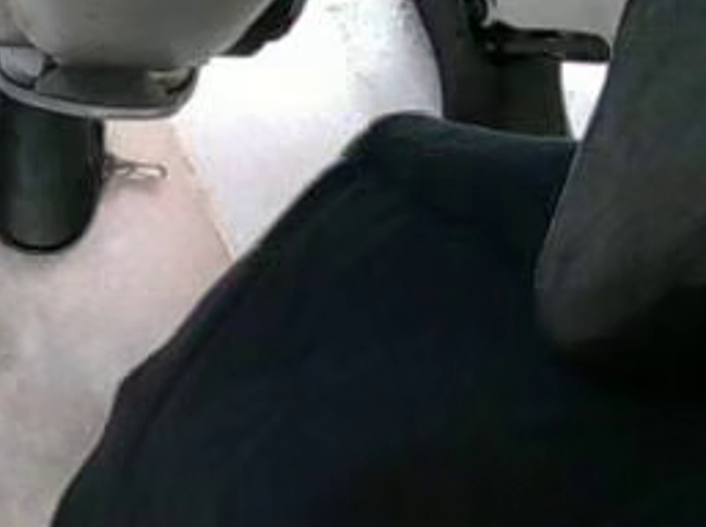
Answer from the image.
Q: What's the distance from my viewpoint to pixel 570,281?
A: 97 millimeters
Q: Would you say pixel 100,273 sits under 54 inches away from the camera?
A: yes
